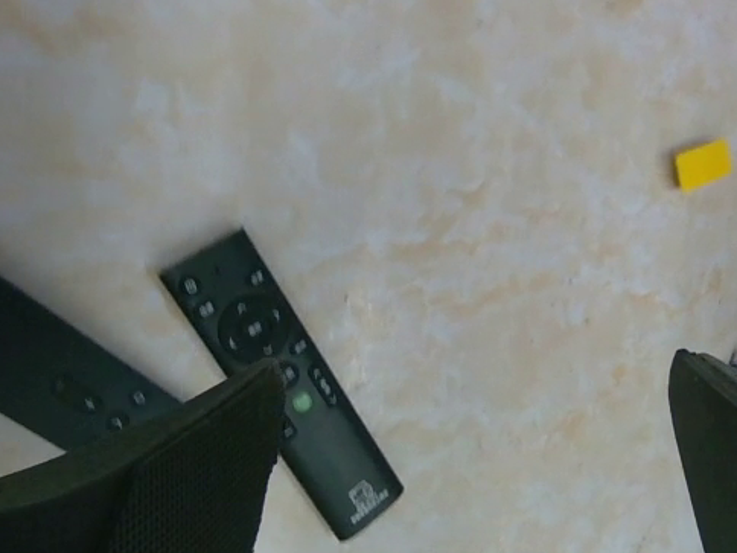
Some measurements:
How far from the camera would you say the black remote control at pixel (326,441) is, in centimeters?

Maybe 31.2 cm.

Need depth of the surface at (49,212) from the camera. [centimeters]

I'd estimate 27.7 cm.

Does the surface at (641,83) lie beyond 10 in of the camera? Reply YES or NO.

YES

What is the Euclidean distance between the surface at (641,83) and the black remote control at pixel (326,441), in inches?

11.6 in or so.

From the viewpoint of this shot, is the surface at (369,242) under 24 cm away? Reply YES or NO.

NO

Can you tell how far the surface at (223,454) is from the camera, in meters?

Maybe 0.115 m.

